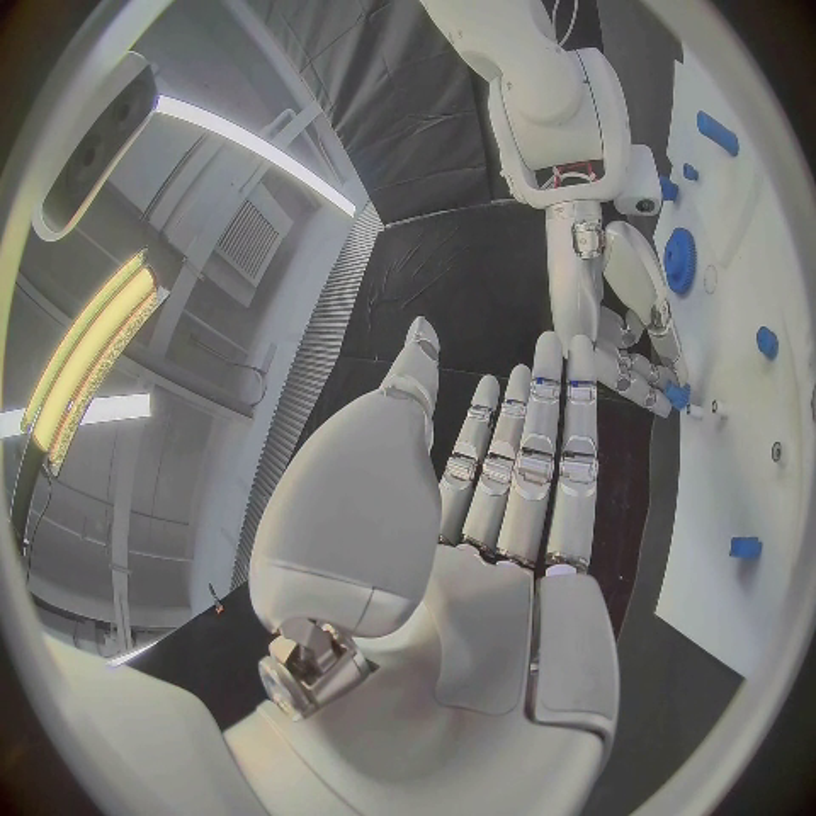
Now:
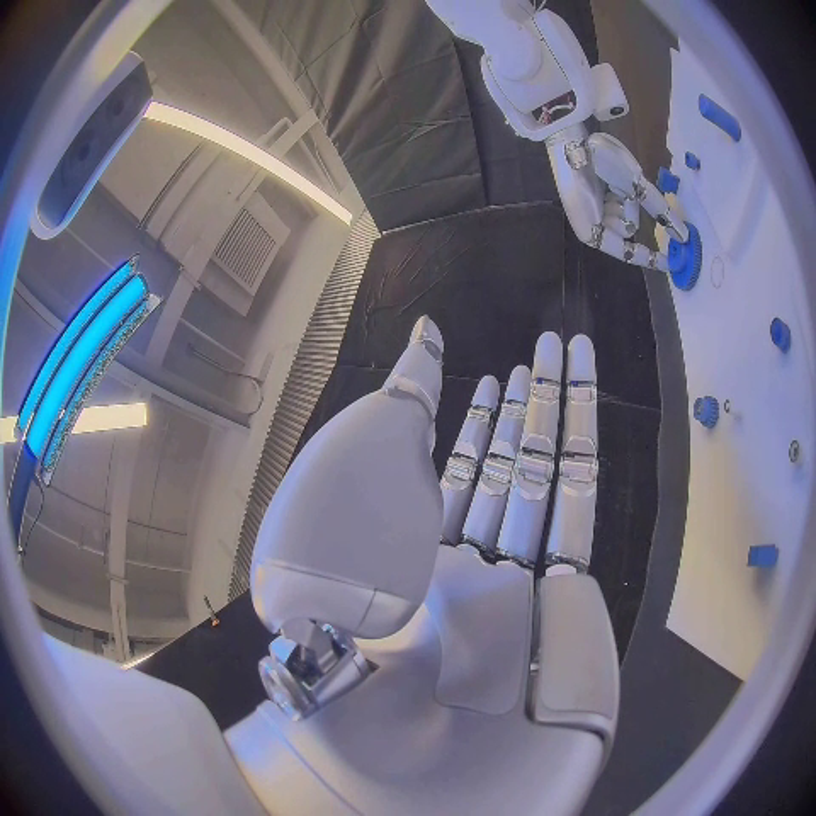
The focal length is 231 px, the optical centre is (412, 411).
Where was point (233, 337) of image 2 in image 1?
[236, 328]
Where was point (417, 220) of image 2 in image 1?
[421, 213]
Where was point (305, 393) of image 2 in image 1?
[308, 384]
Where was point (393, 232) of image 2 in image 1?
[396, 225]
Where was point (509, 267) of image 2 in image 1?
[511, 264]
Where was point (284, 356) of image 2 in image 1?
[287, 347]
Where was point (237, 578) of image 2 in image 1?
[239, 567]
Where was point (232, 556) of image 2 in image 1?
[234, 545]
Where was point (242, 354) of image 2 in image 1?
[245, 345]
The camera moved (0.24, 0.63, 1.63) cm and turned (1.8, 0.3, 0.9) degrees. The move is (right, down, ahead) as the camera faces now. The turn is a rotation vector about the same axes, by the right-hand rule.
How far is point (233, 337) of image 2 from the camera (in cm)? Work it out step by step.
Same point in image 1: (236, 328)
Lens distortion: too large to triangulate
Estimated depth ≈ 155.7 cm
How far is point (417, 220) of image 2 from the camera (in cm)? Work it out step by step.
Same point in image 1: (421, 213)
Lens distortion: too large to triangulate
Estimated depth ≈ 121.5 cm
